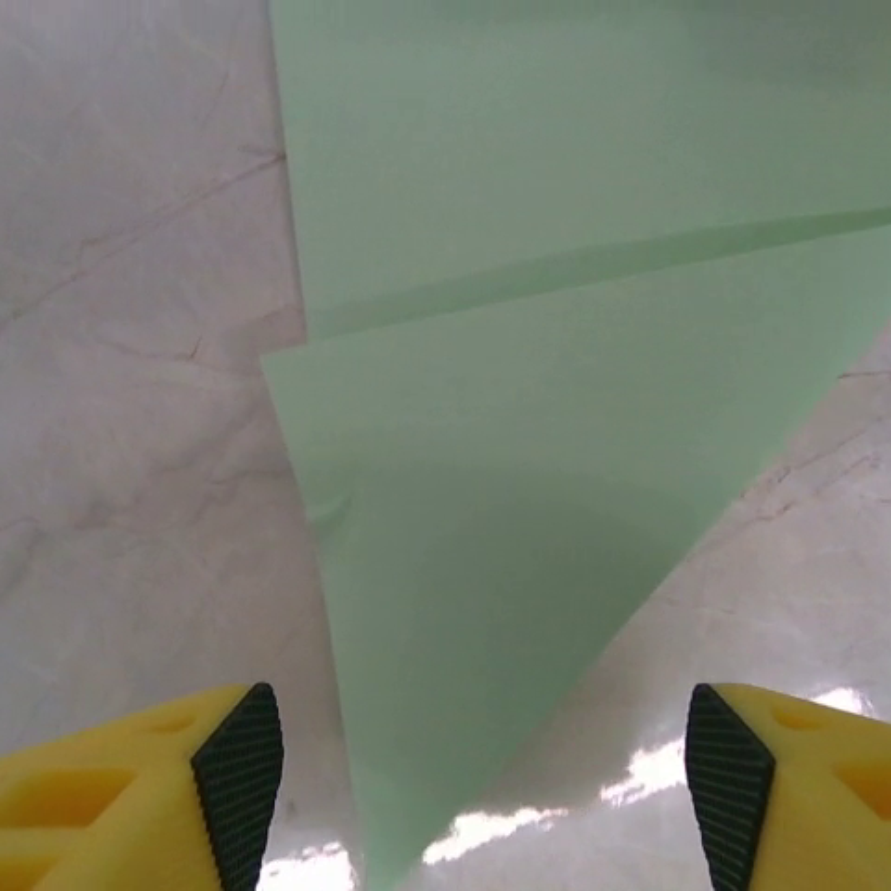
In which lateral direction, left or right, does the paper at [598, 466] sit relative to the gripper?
Right
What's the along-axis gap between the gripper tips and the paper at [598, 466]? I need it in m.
Around 0.049 m
